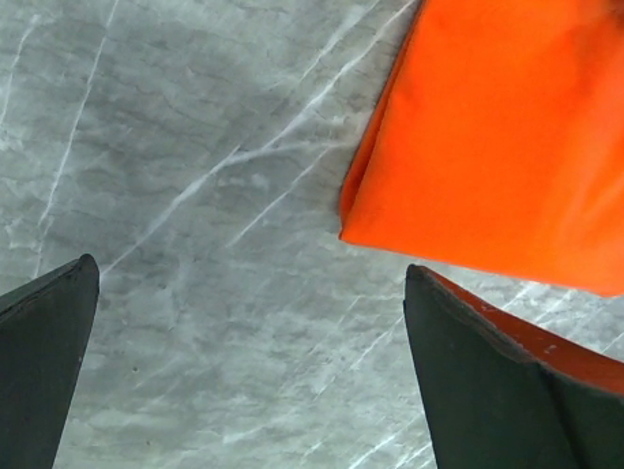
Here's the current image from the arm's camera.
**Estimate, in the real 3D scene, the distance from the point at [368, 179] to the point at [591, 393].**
approx. 15.5 centimeters

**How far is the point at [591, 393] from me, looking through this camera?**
approx. 6.7 centimeters

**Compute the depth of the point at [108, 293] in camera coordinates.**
approx. 20.8 centimeters

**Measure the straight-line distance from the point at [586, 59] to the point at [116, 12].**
approx. 19.1 centimeters

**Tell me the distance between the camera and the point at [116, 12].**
approx. 16.6 centimeters

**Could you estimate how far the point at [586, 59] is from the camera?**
approx. 23.1 centimeters

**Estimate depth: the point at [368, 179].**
approx. 21.6 centimeters

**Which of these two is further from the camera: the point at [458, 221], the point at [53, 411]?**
the point at [458, 221]

